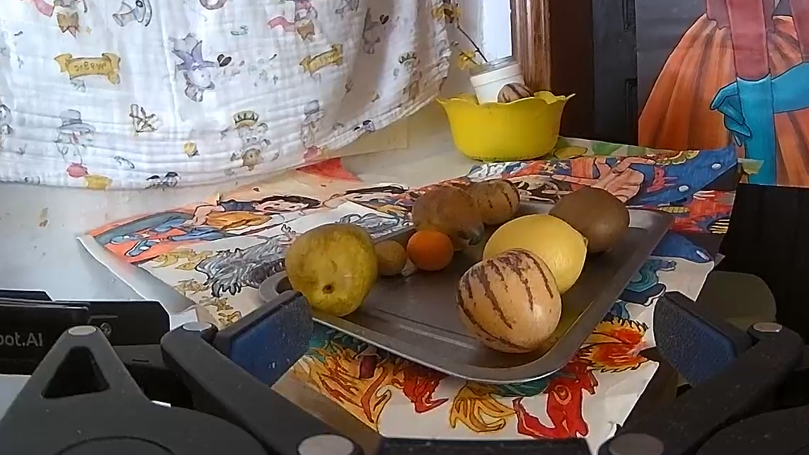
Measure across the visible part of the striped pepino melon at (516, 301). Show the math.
Actual size ≈ 4.8 cm
Opposite edges: (466, 325), (556, 283)
Size in the image = √((556 − 466)² + (325 − 283)²) = 99 px
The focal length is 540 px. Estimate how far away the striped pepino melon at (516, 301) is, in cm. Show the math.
Depth = focal length × actual size ÷ size in the image = 540 × 4.8 ÷ 99 = 26.2 cm
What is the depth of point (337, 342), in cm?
25.9
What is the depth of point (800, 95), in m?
0.901
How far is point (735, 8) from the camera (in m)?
0.938
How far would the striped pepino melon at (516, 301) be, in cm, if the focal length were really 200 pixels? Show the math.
Depth = focal length × actual size ÷ size in the image = 200 × 4.8 ÷ 99 = 9.7 cm
